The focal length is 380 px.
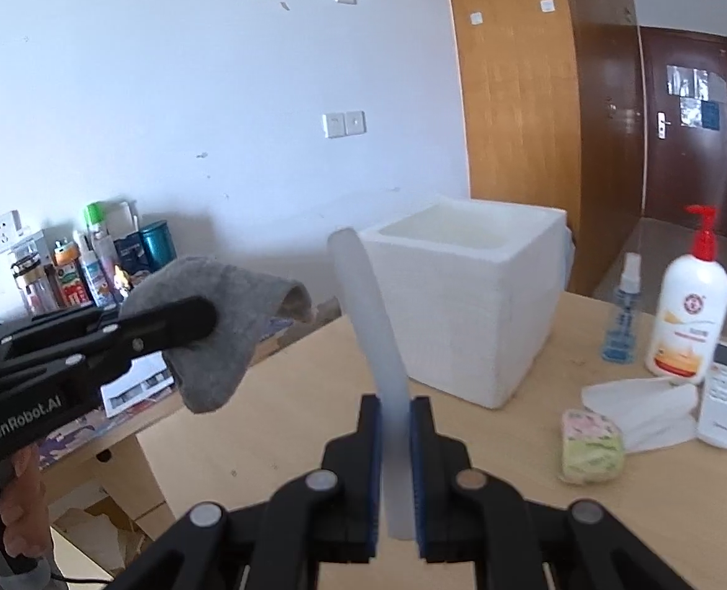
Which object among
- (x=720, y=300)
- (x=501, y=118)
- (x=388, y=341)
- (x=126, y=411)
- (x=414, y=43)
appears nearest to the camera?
(x=388, y=341)

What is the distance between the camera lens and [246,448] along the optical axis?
0.357 meters

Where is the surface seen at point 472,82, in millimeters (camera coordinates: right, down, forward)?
(501, -1031, 1568)

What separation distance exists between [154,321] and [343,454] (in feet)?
0.338

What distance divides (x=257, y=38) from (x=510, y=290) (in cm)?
112.9

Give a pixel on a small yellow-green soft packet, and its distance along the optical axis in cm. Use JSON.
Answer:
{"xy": [592, 445], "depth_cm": 26.0}

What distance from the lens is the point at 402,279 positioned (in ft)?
1.188

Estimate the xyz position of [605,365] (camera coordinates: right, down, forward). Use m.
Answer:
(0.281, 0.081, 0.373)

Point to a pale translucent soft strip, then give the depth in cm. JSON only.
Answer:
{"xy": [375, 333], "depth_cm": 12.2}

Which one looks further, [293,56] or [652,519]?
[293,56]

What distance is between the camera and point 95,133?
0.736 m

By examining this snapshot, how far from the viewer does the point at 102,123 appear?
738 mm

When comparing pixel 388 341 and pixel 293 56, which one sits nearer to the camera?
pixel 388 341

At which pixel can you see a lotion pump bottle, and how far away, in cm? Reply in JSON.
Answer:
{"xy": [688, 315], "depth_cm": 27.8}

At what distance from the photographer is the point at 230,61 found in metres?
0.923

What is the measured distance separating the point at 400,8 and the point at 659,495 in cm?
172.8

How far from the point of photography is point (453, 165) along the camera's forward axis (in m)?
1.723

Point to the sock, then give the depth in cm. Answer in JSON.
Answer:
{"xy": [224, 323], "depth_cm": 15.8}

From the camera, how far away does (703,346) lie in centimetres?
27.4

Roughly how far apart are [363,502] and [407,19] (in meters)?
1.730

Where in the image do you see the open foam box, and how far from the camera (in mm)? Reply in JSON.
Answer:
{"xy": [474, 308], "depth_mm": 315}

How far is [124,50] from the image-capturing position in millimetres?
707
